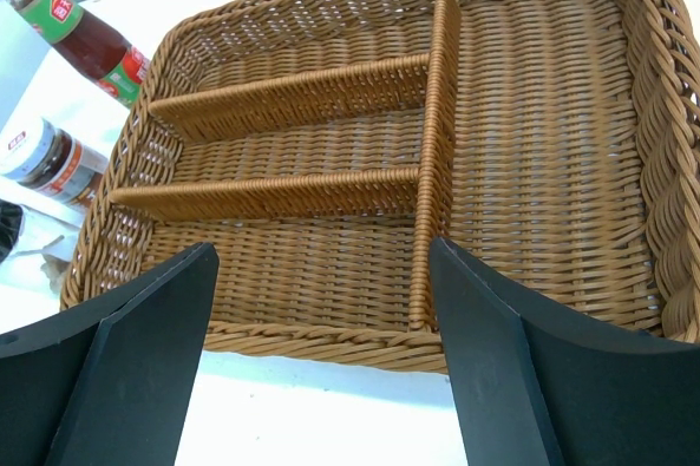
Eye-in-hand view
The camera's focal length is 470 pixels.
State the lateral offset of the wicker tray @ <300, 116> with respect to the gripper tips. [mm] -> Should be 23 mm left.
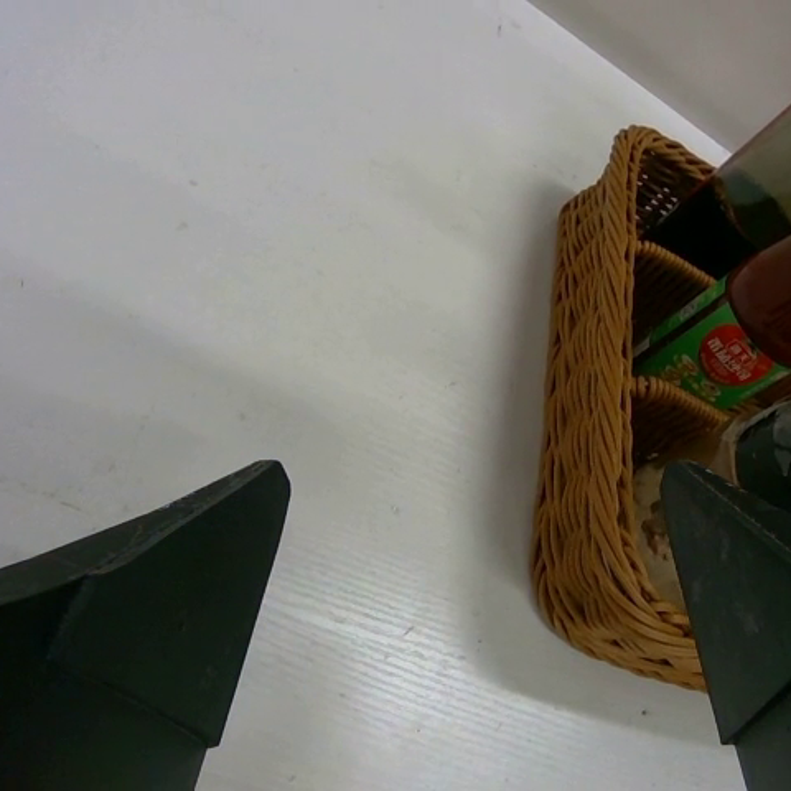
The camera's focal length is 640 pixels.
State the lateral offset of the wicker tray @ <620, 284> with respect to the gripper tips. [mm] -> Should be 63 mm right.
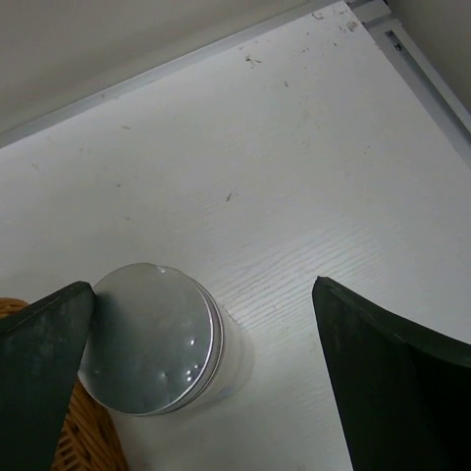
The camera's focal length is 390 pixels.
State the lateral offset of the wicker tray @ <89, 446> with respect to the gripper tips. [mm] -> Should be 67 mm left.
